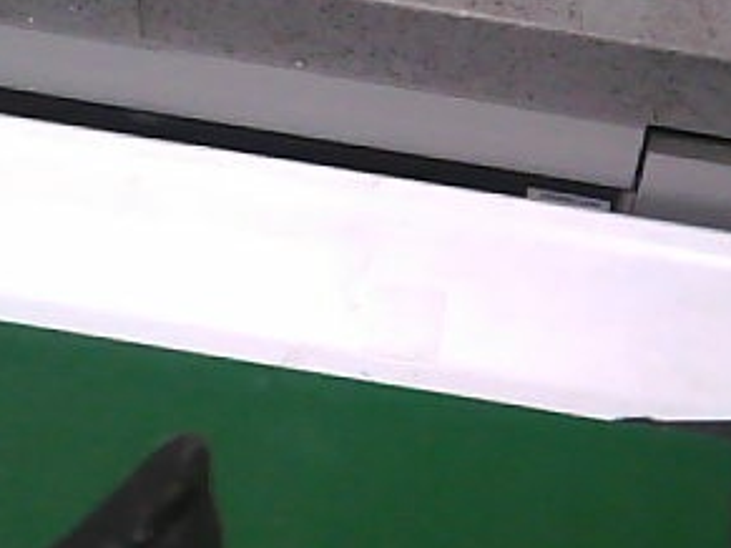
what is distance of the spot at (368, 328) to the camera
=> 49.6 centimeters
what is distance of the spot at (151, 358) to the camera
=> 38.7 centimeters
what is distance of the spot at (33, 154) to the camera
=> 56.0 centimeters
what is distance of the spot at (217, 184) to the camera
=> 55.3 centimeters
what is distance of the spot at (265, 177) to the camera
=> 55.7 centimeters
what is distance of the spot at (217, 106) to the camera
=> 56.5 centimeters
